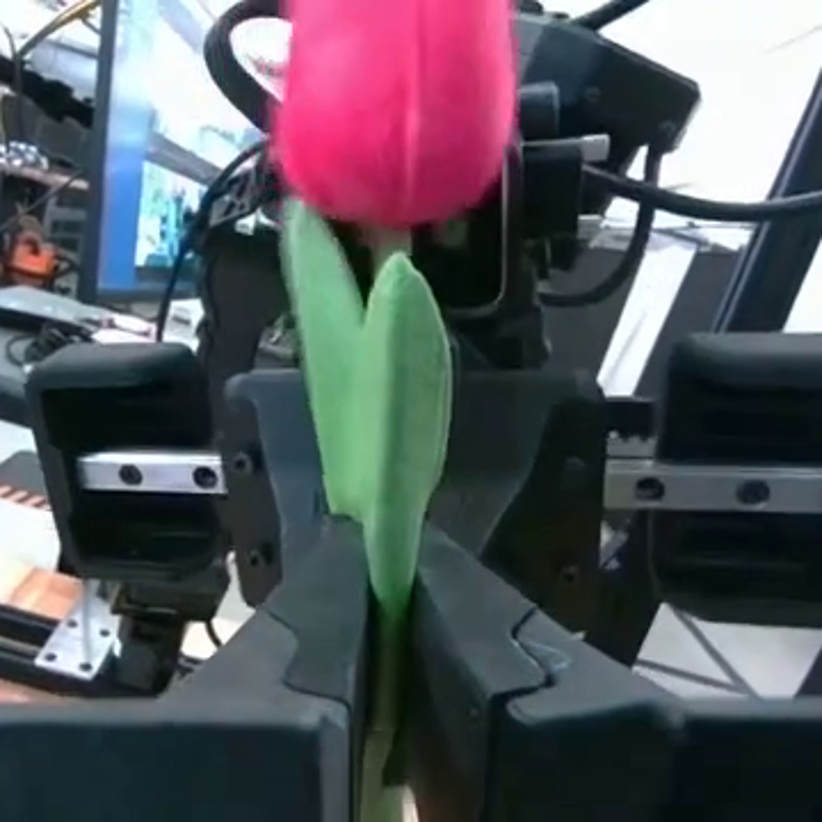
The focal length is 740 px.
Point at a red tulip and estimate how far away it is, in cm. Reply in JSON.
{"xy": [396, 115], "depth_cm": 9.8}
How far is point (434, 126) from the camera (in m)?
0.098
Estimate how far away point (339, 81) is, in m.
0.101
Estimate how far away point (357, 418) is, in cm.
9.9
